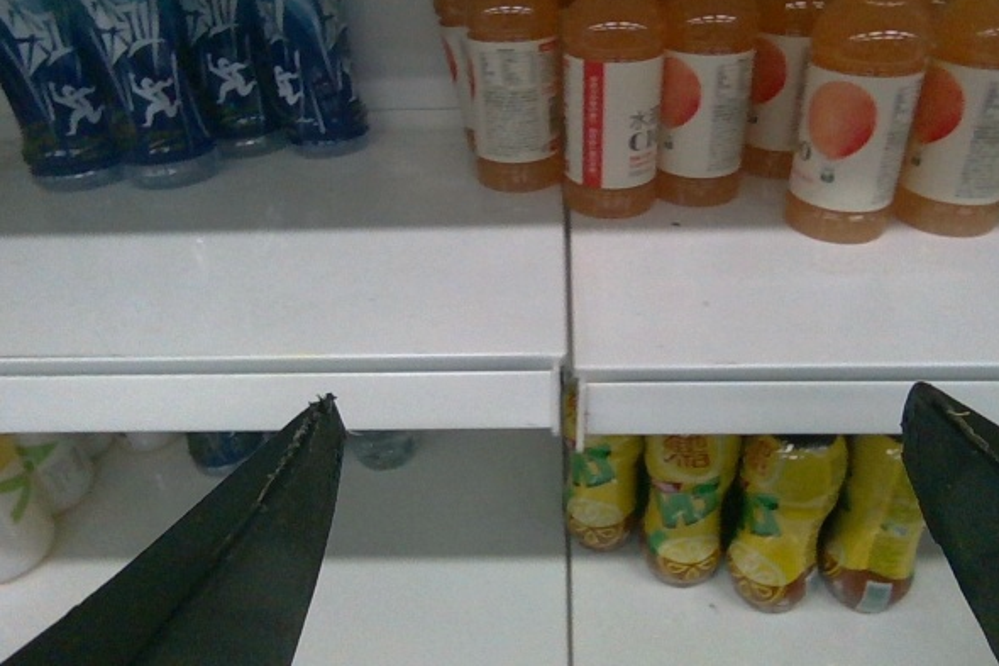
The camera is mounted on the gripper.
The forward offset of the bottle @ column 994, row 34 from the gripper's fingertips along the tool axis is twelve inches.
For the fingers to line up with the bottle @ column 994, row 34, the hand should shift nine inches to the right.
